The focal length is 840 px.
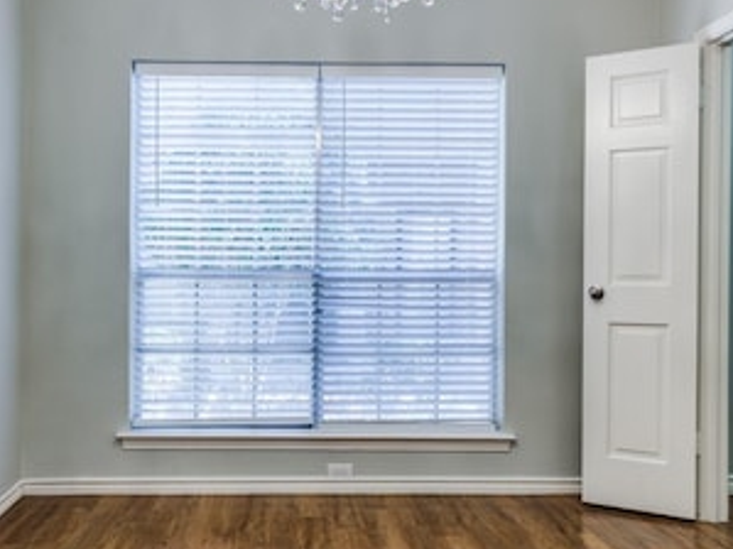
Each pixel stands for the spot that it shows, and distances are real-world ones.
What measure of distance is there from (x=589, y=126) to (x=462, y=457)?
5.52ft

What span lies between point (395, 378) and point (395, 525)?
830mm

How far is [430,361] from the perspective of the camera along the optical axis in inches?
164

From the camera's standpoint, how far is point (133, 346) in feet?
13.2

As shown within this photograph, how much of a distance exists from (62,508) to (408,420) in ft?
5.51

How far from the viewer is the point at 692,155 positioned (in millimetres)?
3663

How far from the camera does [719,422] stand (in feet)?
12.0

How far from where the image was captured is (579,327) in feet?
13.7

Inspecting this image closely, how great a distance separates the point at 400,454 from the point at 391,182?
1.34 metres

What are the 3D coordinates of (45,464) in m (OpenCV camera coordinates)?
(-1.56, 0.92, 3.97)

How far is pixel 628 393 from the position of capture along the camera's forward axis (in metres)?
3.81

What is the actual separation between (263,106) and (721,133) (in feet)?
6.81

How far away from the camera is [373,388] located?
4148mm

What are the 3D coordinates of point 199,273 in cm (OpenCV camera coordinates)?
(-82, 0, 408)

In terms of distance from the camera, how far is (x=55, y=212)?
3.99 m

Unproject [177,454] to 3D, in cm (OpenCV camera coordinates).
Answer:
(-92, 88, 401)

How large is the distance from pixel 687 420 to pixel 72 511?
9.00ft

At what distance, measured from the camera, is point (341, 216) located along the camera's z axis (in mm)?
4125
